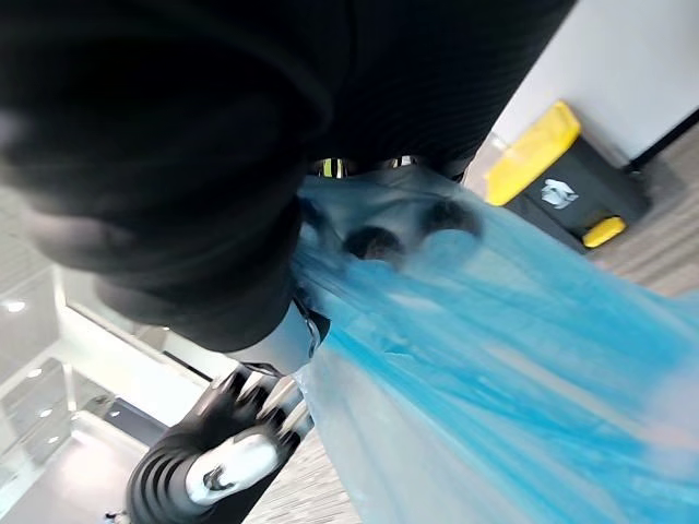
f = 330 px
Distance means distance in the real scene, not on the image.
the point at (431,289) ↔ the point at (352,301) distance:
2.9 cm
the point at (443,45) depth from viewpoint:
5.4 cm
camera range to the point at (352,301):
11.3 cm
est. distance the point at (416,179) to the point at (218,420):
20.2 cm
